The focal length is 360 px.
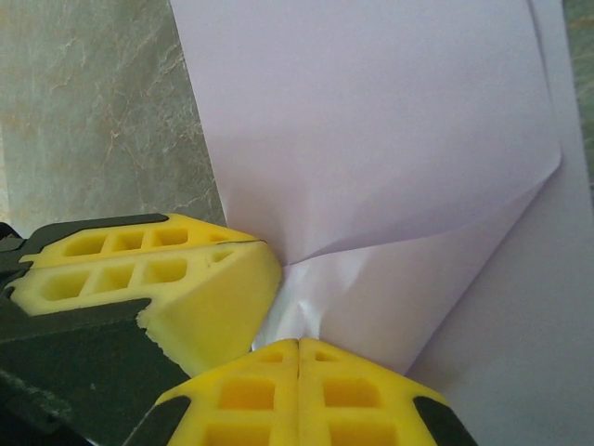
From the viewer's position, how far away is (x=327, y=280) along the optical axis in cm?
9.4

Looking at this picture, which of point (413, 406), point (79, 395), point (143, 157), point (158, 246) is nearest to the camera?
point (413, 406)

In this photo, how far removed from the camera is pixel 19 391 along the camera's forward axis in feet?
0.258

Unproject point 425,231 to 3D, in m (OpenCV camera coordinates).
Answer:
(0.027, 0.003, 0.078)

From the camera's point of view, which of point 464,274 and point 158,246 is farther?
point 158,246

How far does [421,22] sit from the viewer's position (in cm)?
7.4

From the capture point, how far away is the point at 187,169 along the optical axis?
14.7cm

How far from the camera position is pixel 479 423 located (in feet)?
0.239

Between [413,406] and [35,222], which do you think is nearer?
[413,406]

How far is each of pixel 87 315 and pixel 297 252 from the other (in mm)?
54

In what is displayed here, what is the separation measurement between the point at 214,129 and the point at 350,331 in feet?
0.278

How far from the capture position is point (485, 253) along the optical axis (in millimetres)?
69

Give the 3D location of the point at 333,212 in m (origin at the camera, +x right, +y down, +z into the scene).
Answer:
(0.009, -0.002, 0.095)

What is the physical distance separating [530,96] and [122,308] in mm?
90

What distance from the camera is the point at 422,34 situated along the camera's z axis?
7.4 centimetres

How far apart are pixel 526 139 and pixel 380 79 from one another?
0.110ft

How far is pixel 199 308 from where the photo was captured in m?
0.085
